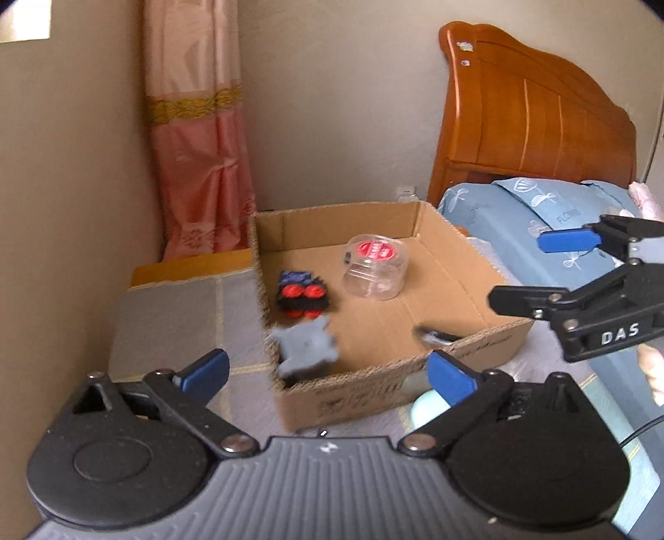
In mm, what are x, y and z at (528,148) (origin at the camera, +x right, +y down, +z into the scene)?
(810, -526, 979)

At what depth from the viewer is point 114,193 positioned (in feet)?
1.42

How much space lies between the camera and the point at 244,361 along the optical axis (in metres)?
0.29

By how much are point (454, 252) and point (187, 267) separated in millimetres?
361

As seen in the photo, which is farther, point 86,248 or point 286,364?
point 86,248

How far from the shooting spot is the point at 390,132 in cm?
103.8

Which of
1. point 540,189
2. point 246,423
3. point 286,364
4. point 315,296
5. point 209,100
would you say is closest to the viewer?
point 286,364

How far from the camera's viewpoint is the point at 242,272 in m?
0.40

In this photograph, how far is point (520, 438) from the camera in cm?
5.3

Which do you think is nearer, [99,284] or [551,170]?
[99,284]

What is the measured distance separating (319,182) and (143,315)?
895 millimetres

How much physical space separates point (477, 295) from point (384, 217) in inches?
6.75

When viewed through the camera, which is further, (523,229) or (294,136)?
(294,136)

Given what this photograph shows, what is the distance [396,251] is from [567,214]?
845mm

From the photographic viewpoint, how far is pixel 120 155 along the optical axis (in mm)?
452

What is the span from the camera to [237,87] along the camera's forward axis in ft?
2.04

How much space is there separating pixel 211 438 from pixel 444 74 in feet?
4.11

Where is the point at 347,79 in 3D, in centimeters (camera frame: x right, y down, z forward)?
(6.4, -66.7, 88.0)

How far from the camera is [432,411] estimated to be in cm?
24.1

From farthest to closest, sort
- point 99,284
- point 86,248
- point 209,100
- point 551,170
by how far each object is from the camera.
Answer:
point 551,170 > point 209,100 > point 99,284 > point 86,248

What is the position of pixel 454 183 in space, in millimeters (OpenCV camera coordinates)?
(452, -344, 1014)

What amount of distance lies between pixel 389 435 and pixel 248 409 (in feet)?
0.42

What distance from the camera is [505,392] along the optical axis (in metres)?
0.08
